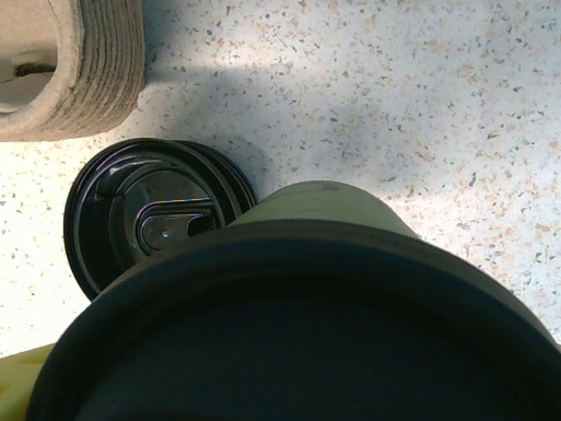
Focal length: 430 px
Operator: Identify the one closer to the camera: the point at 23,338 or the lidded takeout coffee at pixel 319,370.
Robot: the lidded takeout coffee at pixel 319,370
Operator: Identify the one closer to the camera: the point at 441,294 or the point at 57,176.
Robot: the point at 441,294
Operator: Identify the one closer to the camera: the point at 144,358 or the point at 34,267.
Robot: the point at 144,358
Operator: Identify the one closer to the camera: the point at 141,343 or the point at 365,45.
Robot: the point at 141,343
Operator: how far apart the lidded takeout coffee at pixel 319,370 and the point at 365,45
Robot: 20.0 centimeters
